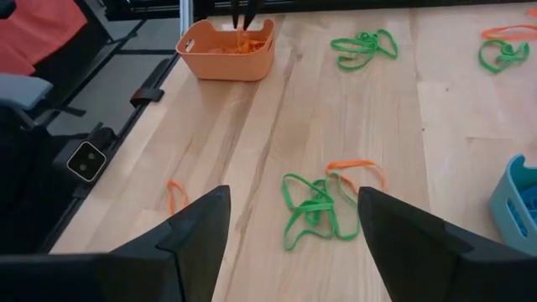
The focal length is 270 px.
**The teal basket at (513, 200) stays where it is. Does the orange basket at (213, 65) need to be moved left or right to reach it?
A: right
B: left**
A: right

**With the orange basket at (213, 65) as the fixed target, is the teal basket at (513, 200) moved down or up in the image?
A: down
B: up**
B: up

